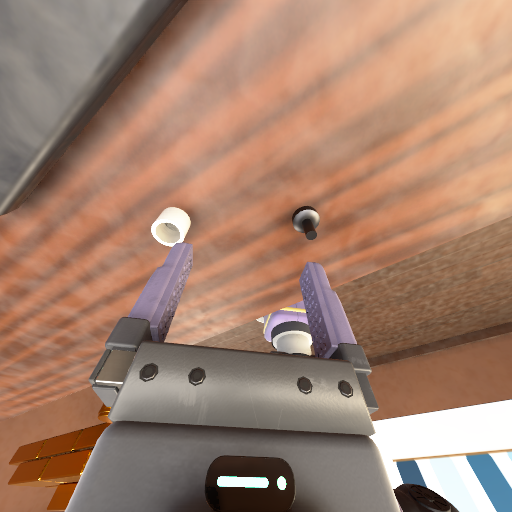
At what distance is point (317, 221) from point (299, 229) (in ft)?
0.075

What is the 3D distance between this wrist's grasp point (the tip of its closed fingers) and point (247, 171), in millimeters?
133

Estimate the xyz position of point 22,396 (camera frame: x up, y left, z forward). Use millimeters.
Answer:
(-432, 717, 641)

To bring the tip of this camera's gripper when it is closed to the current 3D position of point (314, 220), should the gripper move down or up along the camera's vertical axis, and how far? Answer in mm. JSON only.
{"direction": "up", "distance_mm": 46}

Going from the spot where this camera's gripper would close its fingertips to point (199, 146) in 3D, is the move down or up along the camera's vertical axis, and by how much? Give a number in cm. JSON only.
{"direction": "up", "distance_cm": 11.4}

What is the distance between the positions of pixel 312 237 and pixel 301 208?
41mm

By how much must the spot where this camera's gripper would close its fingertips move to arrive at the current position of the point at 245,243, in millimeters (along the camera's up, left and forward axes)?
(21, 10, 152)

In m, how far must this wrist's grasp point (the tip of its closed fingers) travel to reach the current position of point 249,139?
0.140

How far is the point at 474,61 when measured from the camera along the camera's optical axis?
0.170 metres

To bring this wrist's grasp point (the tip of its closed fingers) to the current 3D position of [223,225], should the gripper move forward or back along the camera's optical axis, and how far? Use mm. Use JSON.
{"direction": "forward", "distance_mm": 135}

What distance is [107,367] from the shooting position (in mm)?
63

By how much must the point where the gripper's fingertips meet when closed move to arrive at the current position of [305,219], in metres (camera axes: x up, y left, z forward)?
(0.047, -0.062, 0.114)

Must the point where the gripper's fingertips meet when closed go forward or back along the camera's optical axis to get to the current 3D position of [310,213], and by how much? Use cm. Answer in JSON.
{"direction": "forward", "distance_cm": 11.1}

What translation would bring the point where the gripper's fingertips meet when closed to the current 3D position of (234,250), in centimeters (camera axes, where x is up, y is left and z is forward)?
(1.2, 2.6, 16.0)

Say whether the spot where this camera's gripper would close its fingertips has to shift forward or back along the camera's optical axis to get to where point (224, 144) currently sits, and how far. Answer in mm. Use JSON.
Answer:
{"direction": "forward", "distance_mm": 77}

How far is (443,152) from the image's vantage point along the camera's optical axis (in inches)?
8.34

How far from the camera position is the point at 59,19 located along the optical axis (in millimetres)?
133

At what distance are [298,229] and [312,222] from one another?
0.060 ft

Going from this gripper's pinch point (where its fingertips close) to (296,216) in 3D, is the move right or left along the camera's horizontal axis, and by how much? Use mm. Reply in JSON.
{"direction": "right", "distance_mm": 52}

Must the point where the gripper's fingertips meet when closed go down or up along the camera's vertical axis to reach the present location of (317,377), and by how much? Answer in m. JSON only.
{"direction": "down", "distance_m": 0.033}
